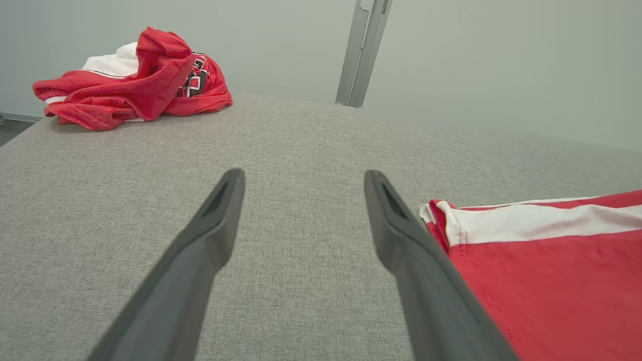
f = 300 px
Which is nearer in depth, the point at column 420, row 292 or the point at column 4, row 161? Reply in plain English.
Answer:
Of the point at column 420, row 292 and the point at column 4, row 161, the lower depth value goes to the point at column 420, row 292.
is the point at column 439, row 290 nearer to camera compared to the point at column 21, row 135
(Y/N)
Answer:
Y
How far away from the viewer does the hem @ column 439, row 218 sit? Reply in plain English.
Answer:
Looking through the camera, the hem @ column 439, row 218 is about 26.3 cm away.
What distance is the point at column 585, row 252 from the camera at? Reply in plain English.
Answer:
Seen from the camera, the point at column 585, row 252 lies at a depth of 26.0 cm.
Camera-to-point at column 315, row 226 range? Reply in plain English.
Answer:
From where the picture was taken, the point at column 315, row 226 is about 24.7 cm away.
